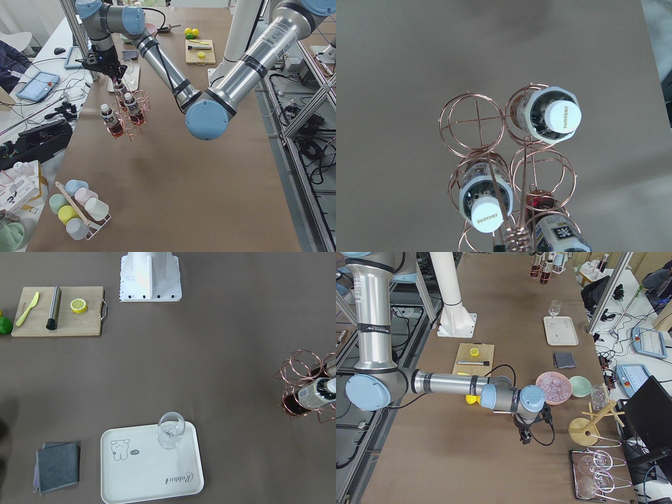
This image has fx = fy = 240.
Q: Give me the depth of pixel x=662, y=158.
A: Looks like 53.7 cm.
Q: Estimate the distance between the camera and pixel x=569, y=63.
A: Pixel x=569, y=63 sits about 52.3 cm away.
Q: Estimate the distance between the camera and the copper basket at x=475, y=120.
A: The copper basket at x=475, y=120 sits about 53.5 cm away.
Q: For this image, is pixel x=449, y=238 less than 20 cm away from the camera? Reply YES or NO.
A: NO
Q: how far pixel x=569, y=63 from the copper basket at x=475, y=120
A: 23.6 cm or so.
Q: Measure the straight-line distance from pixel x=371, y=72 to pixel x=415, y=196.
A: Best guess: 29.0 cm.
